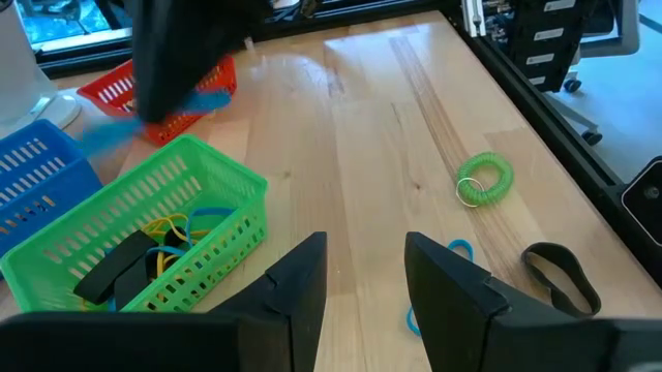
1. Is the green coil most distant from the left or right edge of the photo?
Left
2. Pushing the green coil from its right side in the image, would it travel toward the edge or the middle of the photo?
The middle
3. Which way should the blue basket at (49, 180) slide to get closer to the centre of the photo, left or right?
Right
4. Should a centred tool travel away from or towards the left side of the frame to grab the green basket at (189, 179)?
Towards
